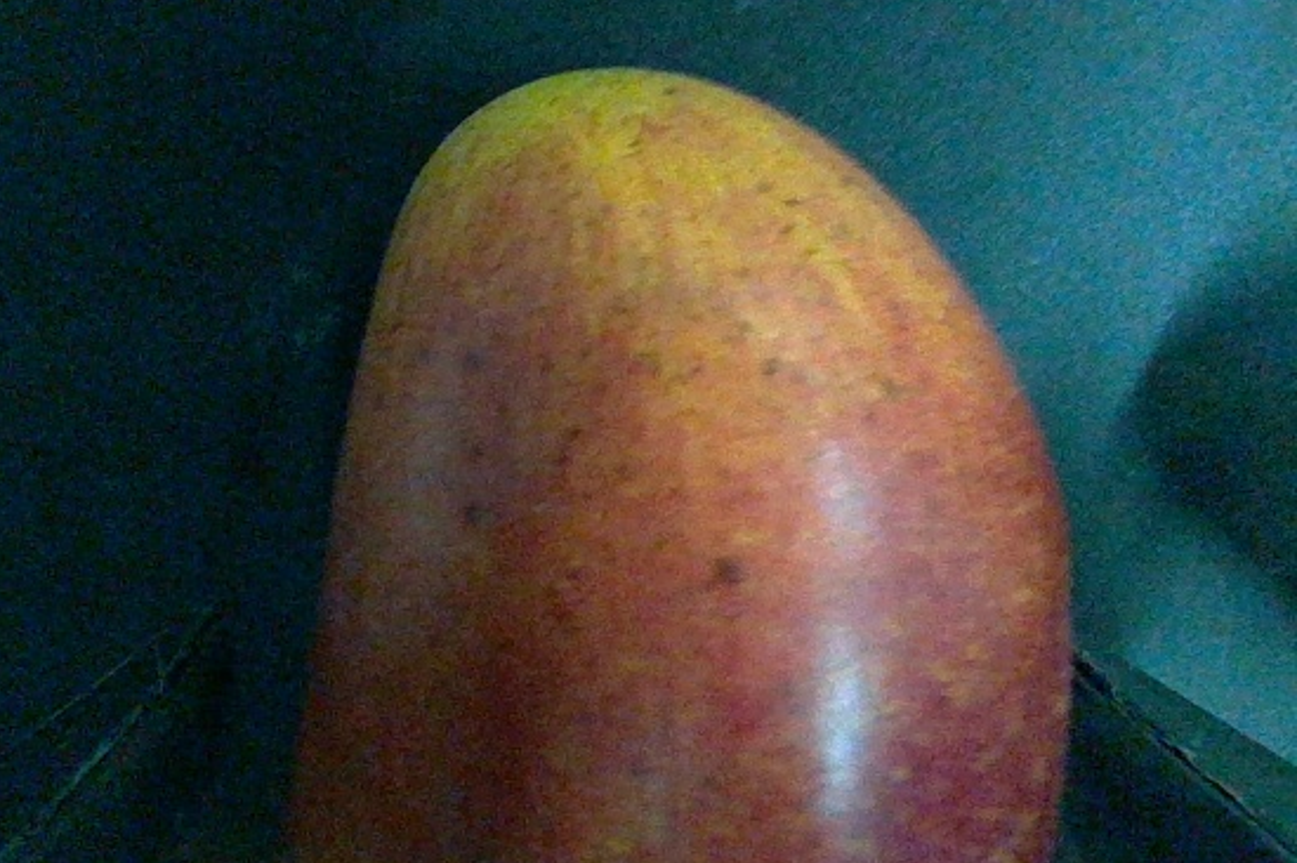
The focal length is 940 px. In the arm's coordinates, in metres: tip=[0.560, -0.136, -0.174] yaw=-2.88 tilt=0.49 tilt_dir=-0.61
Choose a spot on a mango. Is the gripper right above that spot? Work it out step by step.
Mango: at (685, 562)
Spot straight below the gripper: (616, 639)
Gap right in the image ≈ 0.013 m
Gap up in the image ≈ 0.020 m
Image right, in the arm's axes = (cos(yaw), sin(yaw)) = (cos(-2.88), sin(-2.88)) = (-0.966, -0.259)
Image up, in the arm's axes = (-sin(yaw), cos(yaw)) = (0.259, -0.966)
Move = gap right × image right + gap up × image up = 0.013 × (-0.966, -0.259) + 0.020 × (0.259, -0.966) = (-0.007, -0.023) m
Target = tip + move = (0.560, -0.136) + (-0.007, -0.023) = (0.553, -0.159) m
Length of the move = √((-0.007)² + (-0.023)²) = 0.024 m
Lined up (within 0.02 m)? 0.024 ≥ 0.02, so no
